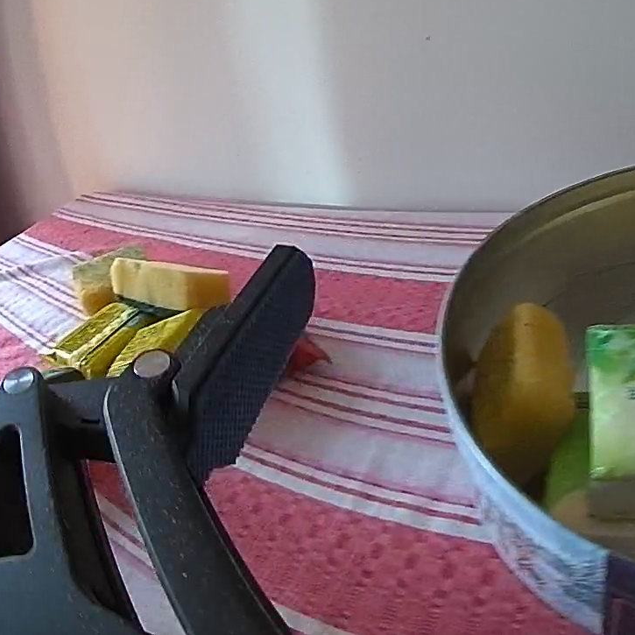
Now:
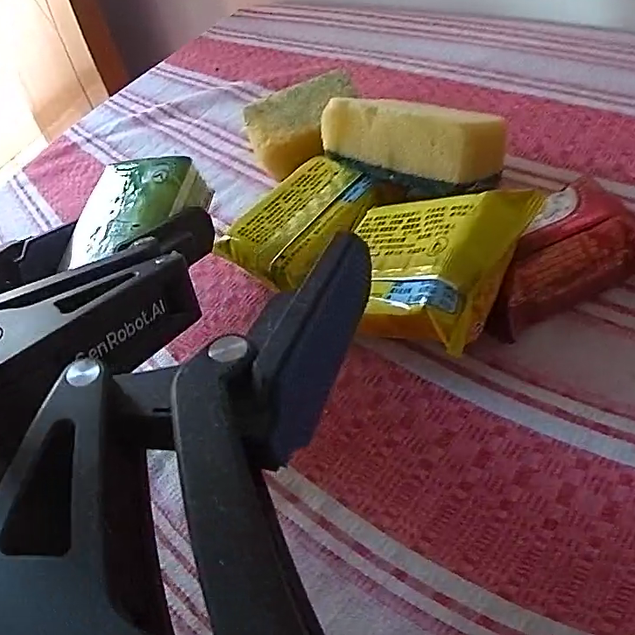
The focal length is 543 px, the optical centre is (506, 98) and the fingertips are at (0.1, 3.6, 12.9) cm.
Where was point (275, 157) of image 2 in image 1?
[88, 301]
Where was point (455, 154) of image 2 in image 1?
[181, 291]
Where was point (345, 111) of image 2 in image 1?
[123, 266]
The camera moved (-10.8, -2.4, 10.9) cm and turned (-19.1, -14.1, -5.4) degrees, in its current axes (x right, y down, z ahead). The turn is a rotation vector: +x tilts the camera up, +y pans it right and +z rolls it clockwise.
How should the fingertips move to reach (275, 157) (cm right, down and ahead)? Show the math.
In image 1: (88, 301)
Lens distortion: too large to triangulate
Depth ≈ 29.0 cm
Right of the camera ≈ -13.2 cm
Down from the camera ≈ 3.4 cm
From the fingertips = (right, down, depth) − fingertips = (-13.2, 3.4, 29.0) − (0.1, 3.6, 12.9) = (-13.3, -0.2, 16.1) cm
Would the fingertips close on that exact spot? no
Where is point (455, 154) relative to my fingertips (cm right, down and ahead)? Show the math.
In image 1: (181, 291)
Lens distortion: too large to triangulate
Depth ≈ 23.2 cm
Right of the camera = (x − centre x) × depth / focal length = (455 − 506) × 23.2 / 543 = -2.2 cm
Down from the camera = (y − centre y) × depth / focal length = (154 − 98) × 23.2 / 543 = 2.4 cm
From the fingertips = (right, down, depth) − fingertips = (-2.2, 2.4, 23.2) − (0.1, 3.6, 12.9) = (-2.3, -1.2, 10.3) cm
Would the fingertips close on that exact spot? no
